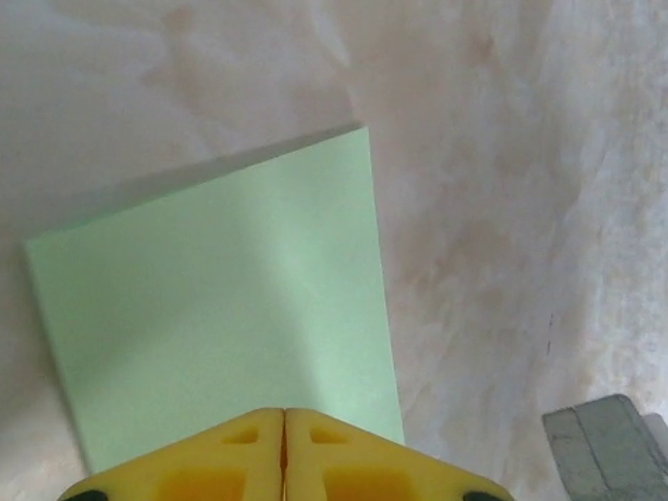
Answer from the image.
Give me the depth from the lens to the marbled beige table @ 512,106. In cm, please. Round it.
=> I'd estimate 23 cm.
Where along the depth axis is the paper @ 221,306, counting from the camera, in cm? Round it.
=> Its depth is about 12 cm.
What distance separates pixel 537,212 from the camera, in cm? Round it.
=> Roughly 26 cm from the viewpoint.
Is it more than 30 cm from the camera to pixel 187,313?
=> no
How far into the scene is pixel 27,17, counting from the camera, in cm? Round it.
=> That's 9 cm.
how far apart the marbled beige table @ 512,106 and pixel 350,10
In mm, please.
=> ~105 mm
